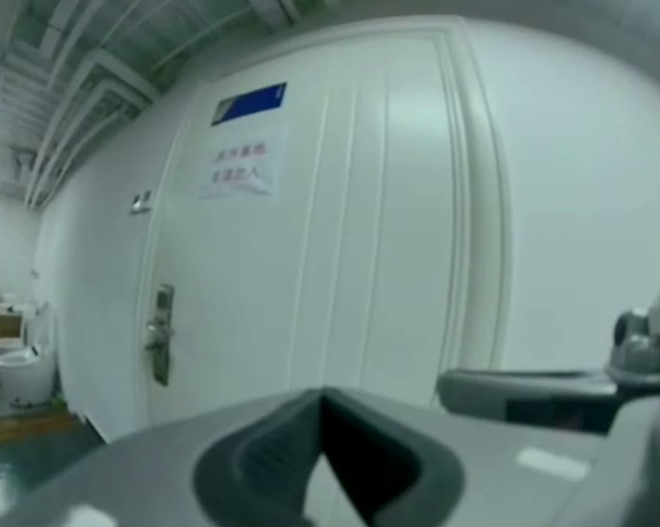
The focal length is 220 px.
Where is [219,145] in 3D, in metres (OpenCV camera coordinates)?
(-0.364, -0.403, 0.663)

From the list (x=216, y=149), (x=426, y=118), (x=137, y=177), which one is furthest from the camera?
(x=137, y=177)

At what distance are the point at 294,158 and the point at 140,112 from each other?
1440 millimetres

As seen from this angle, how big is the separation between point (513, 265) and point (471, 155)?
25.4cm

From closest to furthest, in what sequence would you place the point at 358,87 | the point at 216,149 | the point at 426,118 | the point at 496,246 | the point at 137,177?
the point at 496,246 < the point at 426,118 < the point at 358,87 < the point at 216,149 < the point at 137,177

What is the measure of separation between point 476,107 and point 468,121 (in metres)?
0.05

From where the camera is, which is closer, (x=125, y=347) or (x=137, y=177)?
(x=125, y=347)

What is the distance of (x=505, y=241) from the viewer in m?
0.39

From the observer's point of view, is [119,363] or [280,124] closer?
[280,124]

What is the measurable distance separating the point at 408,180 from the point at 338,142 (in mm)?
205

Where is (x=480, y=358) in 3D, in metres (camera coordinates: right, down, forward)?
(0.293, 0.179, 0.369)

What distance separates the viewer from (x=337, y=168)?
521 millimetres

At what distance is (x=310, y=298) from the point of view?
48.9 cm

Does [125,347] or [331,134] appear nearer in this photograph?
[331,134]

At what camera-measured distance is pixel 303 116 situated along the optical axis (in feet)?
1.91

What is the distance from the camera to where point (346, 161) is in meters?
0.52

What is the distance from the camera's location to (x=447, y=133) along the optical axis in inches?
18.03

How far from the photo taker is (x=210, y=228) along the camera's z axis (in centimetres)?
61.0

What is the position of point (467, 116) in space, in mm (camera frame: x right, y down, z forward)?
(330, -356, 448)

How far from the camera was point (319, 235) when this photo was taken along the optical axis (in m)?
0.51

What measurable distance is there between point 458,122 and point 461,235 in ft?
0.94

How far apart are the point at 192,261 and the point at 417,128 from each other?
71.1 centimetres

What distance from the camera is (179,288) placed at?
617mm
